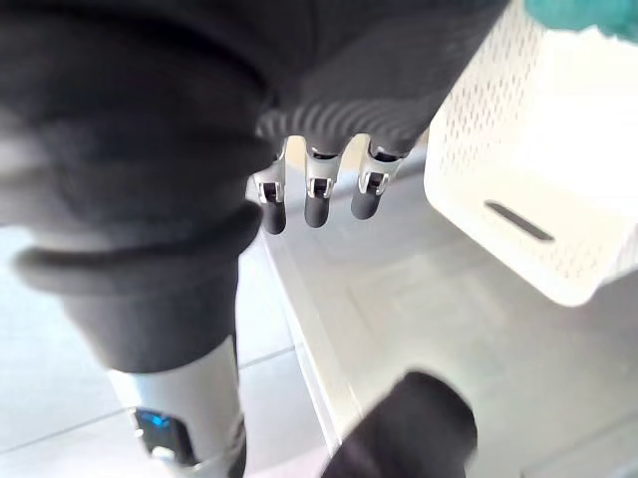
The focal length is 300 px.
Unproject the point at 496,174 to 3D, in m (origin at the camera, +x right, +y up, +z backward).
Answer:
(0.253, 0.102, -0.405)

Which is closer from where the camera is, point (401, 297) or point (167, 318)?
point (167, 318)

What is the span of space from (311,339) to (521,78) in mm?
409

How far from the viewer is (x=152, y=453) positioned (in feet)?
0.24

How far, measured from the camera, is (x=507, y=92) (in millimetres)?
349

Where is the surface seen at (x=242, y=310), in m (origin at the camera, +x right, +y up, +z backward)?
(-0.165, -0.147, -0.735)

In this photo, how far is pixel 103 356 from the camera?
2.51 inches

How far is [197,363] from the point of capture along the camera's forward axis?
0.07 m

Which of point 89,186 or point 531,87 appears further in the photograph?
point 531,87

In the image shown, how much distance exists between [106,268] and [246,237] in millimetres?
26

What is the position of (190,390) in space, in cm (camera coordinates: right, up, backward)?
(-2.8, -3.3, -7.0)

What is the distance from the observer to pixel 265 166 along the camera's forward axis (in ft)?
0.21

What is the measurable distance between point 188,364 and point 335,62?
6.9 cm

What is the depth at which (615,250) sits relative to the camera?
0.925ft

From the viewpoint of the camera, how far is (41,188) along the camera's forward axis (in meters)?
0.04

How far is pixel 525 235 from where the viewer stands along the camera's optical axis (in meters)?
0.36

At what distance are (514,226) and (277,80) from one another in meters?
0.42

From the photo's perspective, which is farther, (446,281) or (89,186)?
(446,281)

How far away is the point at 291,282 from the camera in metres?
0.50

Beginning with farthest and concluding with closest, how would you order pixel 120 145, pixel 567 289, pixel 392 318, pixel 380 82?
pixel 392 318, pixel 567 289, pixel 380 82, pixel 120 145

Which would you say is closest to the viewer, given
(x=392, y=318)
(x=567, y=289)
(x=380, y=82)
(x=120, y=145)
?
(x=120, y=145)

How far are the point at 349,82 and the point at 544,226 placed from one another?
0.40 metres

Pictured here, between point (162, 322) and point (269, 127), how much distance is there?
0.05m
